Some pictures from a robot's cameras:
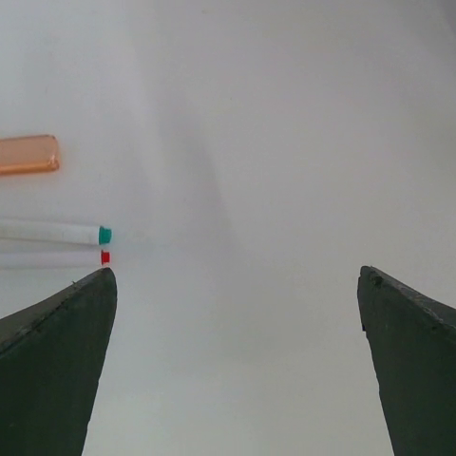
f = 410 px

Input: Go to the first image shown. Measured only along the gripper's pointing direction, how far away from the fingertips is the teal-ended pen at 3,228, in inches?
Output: 3.2
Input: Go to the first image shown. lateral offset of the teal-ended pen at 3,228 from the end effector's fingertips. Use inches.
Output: left: 5.8
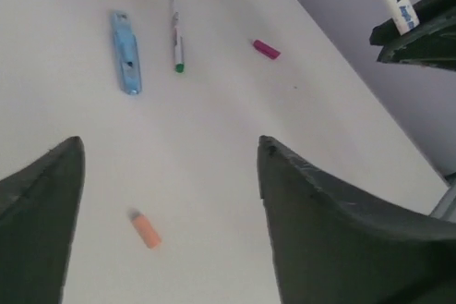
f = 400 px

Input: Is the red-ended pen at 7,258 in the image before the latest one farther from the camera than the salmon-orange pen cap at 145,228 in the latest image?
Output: No
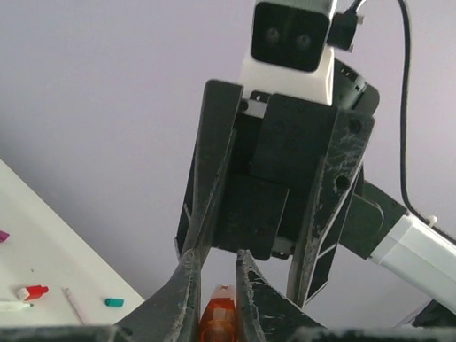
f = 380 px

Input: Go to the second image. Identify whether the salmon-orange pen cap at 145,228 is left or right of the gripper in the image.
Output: left
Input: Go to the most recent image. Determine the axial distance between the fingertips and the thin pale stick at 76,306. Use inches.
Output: 5.9
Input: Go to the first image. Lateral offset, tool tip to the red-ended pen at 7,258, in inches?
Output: left: 5.5
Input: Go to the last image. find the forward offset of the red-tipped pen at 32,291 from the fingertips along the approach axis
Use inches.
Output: 5.4
